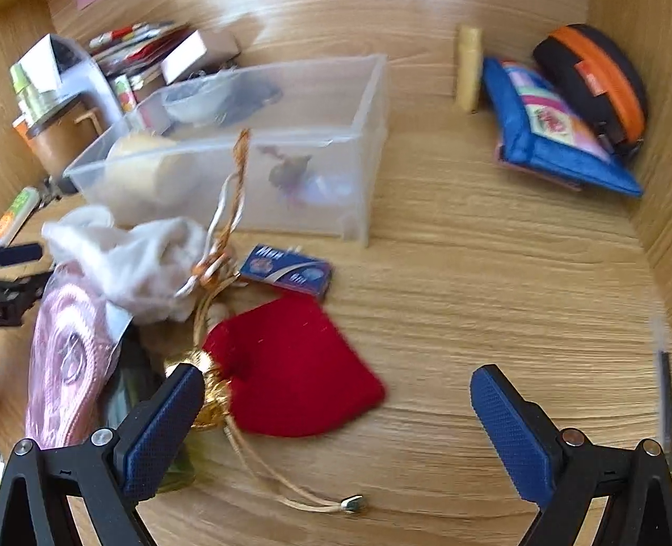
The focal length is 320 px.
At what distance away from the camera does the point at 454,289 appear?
174 mm

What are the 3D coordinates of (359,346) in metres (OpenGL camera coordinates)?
(0.012, -0.037, -0.160)

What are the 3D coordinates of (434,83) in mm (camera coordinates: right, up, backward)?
(119, 229, -332)

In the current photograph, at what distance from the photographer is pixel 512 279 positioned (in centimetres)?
17.3

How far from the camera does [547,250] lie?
18.3cm

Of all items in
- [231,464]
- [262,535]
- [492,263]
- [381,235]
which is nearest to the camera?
[262,535]

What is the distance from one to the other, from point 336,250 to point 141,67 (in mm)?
337

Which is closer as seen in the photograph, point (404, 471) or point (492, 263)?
point (404, 471)

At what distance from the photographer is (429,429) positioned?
12.9 centimetres

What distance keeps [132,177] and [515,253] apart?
268 millimetres

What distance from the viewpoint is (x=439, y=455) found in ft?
0.397

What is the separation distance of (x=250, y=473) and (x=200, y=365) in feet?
0.181

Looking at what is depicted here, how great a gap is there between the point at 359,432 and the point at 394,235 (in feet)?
0.403

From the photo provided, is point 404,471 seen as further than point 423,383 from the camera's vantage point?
No

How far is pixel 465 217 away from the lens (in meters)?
0.209

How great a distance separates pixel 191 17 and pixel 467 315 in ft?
1.538

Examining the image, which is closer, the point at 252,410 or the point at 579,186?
the point at 252,410

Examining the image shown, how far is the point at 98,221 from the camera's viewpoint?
207 millimetres

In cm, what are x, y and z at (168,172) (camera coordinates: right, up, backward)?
(-10.9, 6.6, -18.5)

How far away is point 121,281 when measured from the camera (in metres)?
0.127

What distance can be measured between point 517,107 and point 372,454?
249mm

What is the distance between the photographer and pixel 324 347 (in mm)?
156

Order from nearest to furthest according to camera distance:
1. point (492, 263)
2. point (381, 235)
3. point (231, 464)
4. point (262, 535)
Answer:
1. point (262, 535)
2. point (231, 464)
3. point (492, 263)
4. point (381, 235)
